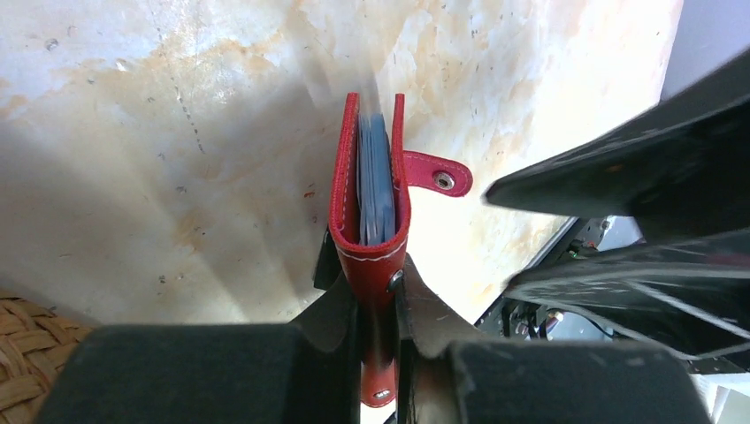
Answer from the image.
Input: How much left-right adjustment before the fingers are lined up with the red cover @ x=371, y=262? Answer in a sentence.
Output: The side offset from the fingertips to the red cover works out to 0.2 centimeters to the left.
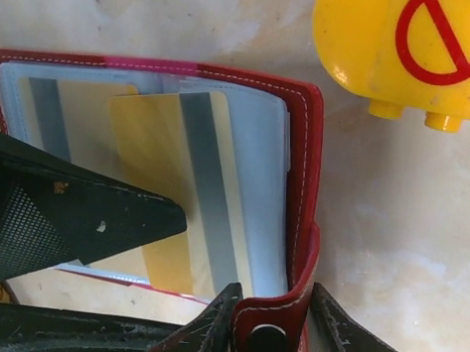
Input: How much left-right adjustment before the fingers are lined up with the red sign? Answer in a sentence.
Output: The side offset from the fingertips to the red sign works out to 4.8 centimeters to the right.
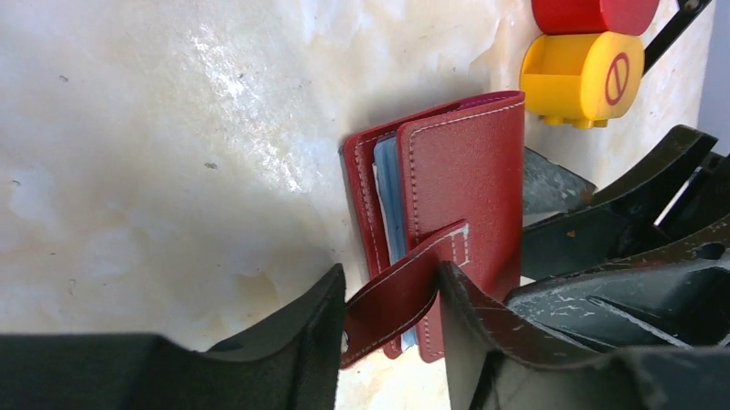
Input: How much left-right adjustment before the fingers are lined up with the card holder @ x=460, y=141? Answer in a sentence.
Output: The side offset from the fingertips to the card holder works out to 2.3 centimeters to the right.
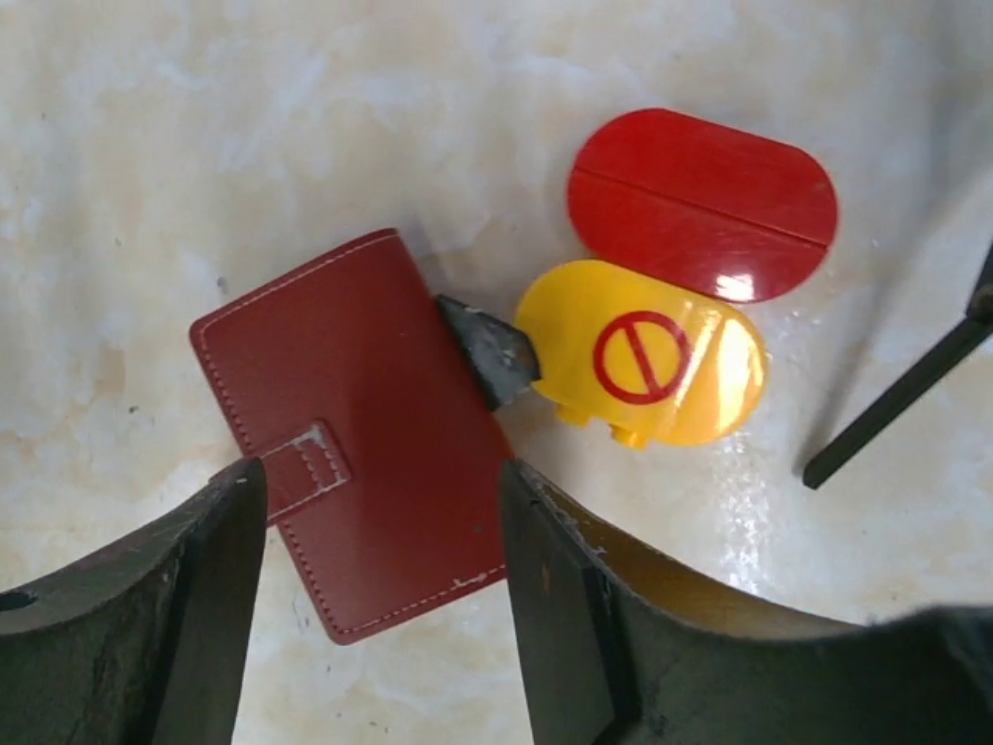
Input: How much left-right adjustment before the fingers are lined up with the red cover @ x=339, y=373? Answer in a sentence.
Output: The side offset from the fingertips to the red cover @ x=339, y=373 works out to 1.4 centimeters to the left.
